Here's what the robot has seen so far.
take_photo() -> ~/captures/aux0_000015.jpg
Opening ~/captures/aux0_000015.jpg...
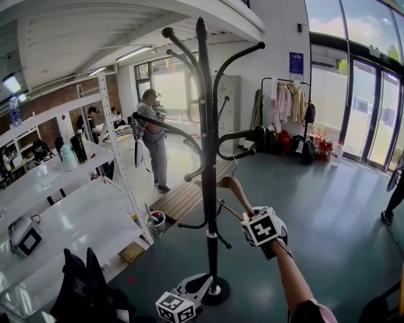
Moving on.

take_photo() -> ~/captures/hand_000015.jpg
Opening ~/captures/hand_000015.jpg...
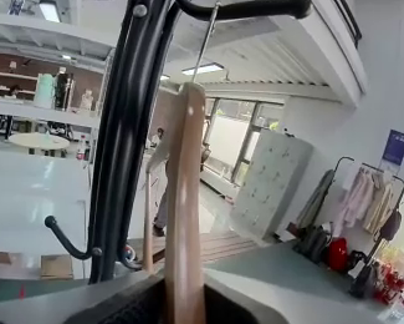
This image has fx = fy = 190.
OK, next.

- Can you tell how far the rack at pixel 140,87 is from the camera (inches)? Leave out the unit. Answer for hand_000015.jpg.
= 6.4
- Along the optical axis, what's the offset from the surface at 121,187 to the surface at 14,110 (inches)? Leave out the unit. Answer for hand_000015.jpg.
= 18.5
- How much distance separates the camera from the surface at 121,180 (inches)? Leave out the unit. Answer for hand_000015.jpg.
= 7.1
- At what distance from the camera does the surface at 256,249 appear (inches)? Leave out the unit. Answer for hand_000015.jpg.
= 95.9
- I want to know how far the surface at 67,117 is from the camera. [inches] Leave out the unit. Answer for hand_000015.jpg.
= 32.1
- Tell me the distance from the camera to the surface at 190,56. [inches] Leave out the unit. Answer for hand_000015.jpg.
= 130.7
